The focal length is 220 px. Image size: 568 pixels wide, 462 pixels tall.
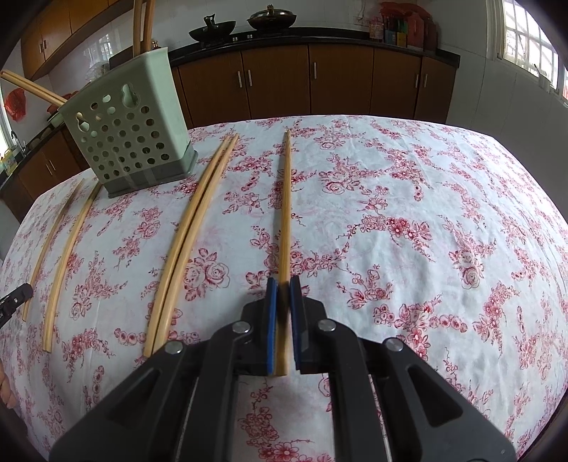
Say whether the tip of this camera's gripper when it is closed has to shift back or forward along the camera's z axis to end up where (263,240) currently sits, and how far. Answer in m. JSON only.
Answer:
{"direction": "forward", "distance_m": 0.024}

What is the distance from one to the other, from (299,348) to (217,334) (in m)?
0.028

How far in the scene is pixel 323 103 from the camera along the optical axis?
3.833 ft

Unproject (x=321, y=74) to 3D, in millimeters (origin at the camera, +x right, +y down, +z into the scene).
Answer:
(221, -914, 1019)

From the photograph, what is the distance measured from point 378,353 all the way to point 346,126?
0.287m

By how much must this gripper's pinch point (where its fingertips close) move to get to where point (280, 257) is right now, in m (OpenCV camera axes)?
(-0.003, -0.020, 0.012)

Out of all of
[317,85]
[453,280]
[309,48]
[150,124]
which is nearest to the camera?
[453,280]

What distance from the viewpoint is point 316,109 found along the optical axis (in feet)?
3.935

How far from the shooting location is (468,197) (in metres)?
0.171

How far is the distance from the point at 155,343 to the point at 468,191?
317 millimetres

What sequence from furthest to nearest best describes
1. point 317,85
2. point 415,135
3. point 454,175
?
point 317,85
point 415,135
point 454,175

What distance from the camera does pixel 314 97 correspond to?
1.137 meters

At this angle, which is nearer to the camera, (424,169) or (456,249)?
(456,249)

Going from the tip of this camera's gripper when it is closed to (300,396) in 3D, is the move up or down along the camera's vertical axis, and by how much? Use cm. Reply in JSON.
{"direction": "down", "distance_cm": 4.7}

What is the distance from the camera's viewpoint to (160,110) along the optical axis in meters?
0.152

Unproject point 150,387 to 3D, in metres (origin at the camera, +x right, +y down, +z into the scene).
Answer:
(-0.040, 0.047, 0.044)

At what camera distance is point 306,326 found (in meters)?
0.074

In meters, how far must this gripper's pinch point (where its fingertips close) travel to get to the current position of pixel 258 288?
0.016

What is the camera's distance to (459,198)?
0.171 metres

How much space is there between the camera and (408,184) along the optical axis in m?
0.187

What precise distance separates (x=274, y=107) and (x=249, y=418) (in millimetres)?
1380

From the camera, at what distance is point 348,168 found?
8.04 inches

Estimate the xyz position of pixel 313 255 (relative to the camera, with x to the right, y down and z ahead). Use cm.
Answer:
(2.0, 1.5, 14.2)

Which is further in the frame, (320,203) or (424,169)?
(424,169)

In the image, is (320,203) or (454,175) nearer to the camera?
(320,203)

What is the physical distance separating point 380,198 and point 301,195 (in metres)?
0.070

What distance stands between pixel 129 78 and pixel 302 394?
25.6cm
